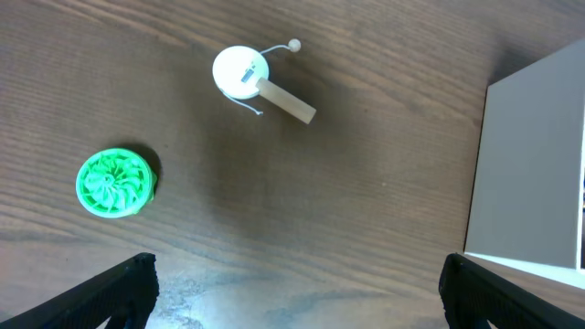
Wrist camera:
Does the ribbed green plastic disc sit on the left-hand side of the gripper in this picture? Yes or no?
Answer: Yes.
Robot self-check: advance 200 mm in gripper direction; still short of the ribbed green plastic disc? Yes or no?
Answer: No.
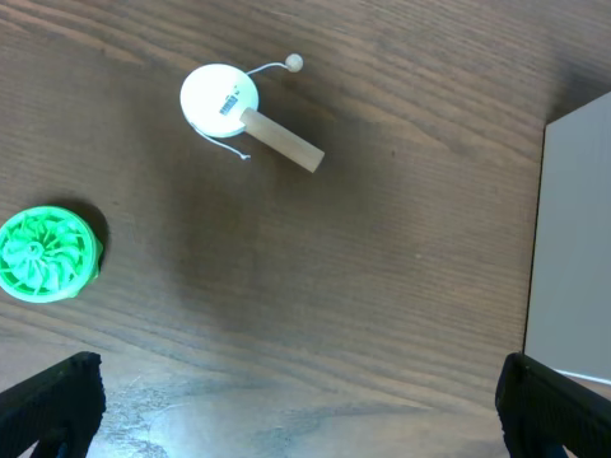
Does the ribbed green plastic disc sit on the left-hand side of the gripper in this picture? Yes or no?
Answer: Yes.
Robot self-check: advance 80 mm in gripper direction; still short of the ribbed green plastic disc? Yes or no?
Answer: Yes.
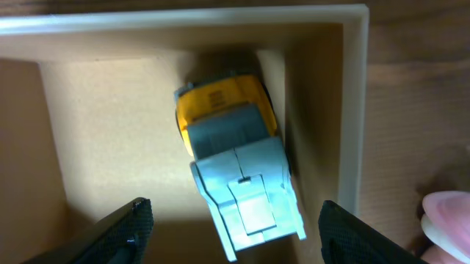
Does the white-walled container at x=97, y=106 sit on the left-hand side of the gripper in this picture? Yes or no?
Answer: Yes.
Robot self-check: advance 130 mm in gripper direction; still short of the white-walled container? Yes or no?
Answer: No.
